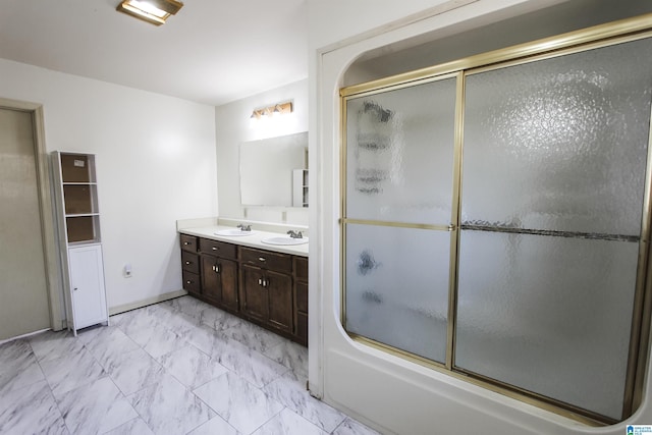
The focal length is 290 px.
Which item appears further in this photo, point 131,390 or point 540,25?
point 131,390

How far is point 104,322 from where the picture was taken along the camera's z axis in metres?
3.07

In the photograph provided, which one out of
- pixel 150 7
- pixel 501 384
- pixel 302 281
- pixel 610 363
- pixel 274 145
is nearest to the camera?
pixel 610 363

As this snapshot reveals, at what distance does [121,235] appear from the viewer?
3336 millimetres

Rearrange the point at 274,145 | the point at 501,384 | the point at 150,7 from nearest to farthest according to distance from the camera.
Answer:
the point at 501,384
the point at 150,7
the point at 274,145

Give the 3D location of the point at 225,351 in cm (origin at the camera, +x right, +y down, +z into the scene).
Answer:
(-87, 117, 256)

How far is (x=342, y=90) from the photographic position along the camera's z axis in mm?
1766

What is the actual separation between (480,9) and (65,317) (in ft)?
13.7

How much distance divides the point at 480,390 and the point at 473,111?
1.31 meters

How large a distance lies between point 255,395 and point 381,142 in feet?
6.13

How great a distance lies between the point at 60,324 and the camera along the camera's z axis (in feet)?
9.67

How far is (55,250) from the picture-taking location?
9.50ft

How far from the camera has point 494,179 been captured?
1.34m

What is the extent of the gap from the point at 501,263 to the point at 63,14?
3.00 meters

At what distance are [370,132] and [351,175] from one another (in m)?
0.27

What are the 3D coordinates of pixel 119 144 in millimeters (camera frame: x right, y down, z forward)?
(-2296, -816, 3264)

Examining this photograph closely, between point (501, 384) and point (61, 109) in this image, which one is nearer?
point (501, 384)

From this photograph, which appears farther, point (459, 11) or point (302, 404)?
point (302, 404)

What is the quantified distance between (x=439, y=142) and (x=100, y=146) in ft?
11.3

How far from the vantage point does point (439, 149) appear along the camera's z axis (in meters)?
1.47

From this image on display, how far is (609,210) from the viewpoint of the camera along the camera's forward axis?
112 centimetres

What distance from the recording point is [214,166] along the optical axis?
4145 mm

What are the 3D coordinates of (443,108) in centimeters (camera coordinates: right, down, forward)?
(58, -54, 145)
